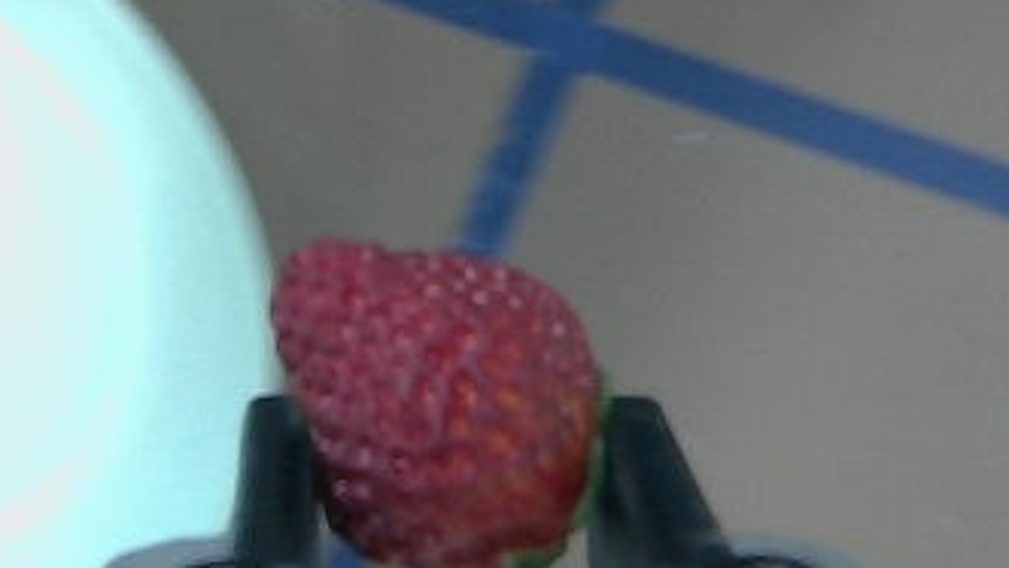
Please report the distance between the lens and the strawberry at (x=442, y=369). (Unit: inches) 5.6 inches
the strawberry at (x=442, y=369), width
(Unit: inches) 1.2 inches
